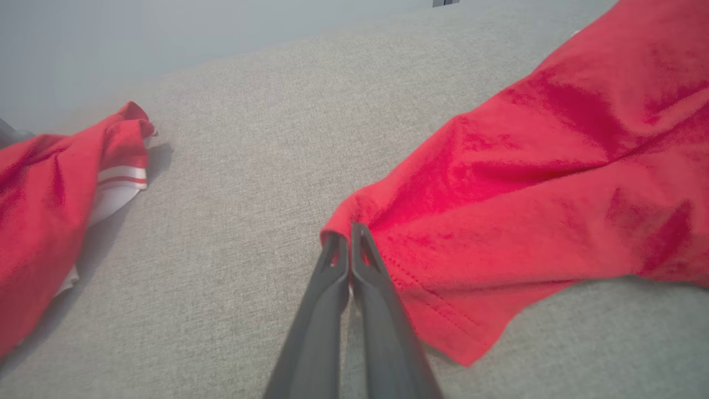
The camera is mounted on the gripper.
Q1. Estimate depth: pixel (492,116). (Unit: mm)
A1. About 164mm.

Q2. How far back from the lens is pixel (412,131), in mm?
A2. Somewhere near 195mm.

Q3. How far is pixel (162,231) from me, looking through this camera, in mm?
A3. Its depth is about 177mm.

Q4. Length of the straight line joining pixel (492,116) and pixel (570,229), in mm?
A4. Around 78mm, point to point.

Q5. Let me know the depth of pixel (439,312). (Unit: mm)
A5. Roughly 129mm.

Q6. Check: pixel (570,229) nearer than 310mm to camera? Write 1 for yes and 0 for no.
A6. 1

Q7. Distance from pixel (162,231) to pixel (621,227), in mm?
A7. I'd say 260mm.

Q8. what is distance of pixel (216,203) to the camera
(Unit: mm)
A8. Approximately 183mm.

